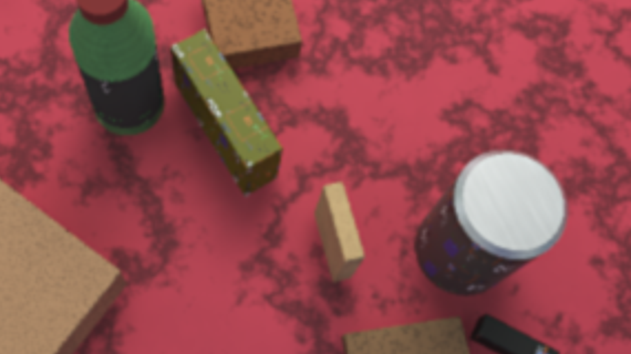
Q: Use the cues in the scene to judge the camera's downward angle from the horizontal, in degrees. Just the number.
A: 71
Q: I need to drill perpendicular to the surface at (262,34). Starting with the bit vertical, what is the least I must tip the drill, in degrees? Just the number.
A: 1
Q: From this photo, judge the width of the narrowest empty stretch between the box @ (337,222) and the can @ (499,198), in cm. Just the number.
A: 4.8
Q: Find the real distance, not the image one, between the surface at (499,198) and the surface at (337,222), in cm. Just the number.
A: 10.3
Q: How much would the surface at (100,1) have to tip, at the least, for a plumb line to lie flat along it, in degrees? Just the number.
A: 88
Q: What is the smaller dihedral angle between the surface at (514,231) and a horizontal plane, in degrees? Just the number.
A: 0
